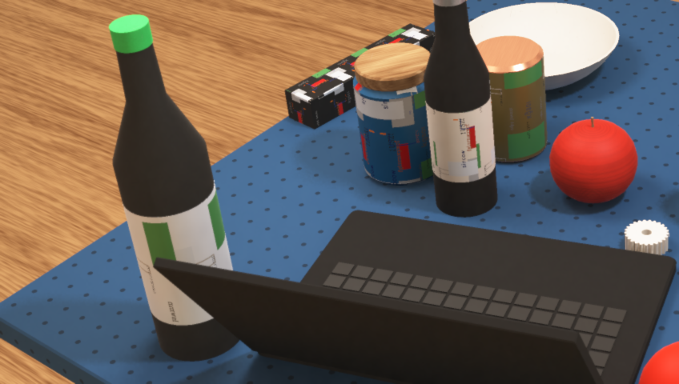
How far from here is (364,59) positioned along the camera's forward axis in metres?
1.26

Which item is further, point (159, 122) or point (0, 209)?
point (0, 209)

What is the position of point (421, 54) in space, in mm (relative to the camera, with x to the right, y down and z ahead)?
(80, -134, 1252)

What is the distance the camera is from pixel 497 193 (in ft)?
4.12

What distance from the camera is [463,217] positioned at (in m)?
1.23

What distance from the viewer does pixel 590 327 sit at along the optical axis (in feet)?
3.45

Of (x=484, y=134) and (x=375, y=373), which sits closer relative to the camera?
(x=375, y=373)

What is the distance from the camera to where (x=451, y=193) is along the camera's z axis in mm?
1216

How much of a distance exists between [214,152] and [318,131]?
55.42 inches

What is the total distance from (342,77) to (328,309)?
0.56 m

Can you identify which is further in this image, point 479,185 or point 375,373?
point 479,185

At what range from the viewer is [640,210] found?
1201 mm

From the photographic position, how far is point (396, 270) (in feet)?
3.77

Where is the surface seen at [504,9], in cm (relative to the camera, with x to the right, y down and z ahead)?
(19.1, -21.2, 149.5)

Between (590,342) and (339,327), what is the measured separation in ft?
0.75

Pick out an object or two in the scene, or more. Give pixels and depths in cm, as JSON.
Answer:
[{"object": "laptop", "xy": [452, 278], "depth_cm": 113.0}, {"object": "gear", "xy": [647, 238], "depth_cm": 113.8}]

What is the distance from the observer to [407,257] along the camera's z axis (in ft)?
3.82

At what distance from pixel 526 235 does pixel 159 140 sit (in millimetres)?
364
